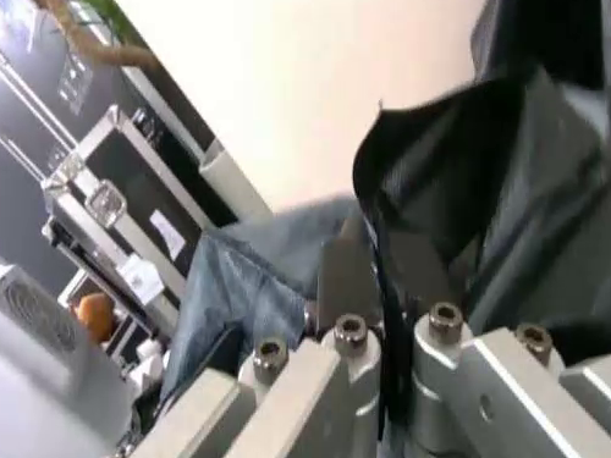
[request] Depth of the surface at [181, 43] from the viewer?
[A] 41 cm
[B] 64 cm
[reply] B
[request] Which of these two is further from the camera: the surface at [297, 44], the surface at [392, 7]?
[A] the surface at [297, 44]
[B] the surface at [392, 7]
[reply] A
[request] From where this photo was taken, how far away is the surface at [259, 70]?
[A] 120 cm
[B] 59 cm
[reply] B
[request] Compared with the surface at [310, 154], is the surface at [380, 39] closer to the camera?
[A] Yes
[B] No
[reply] A
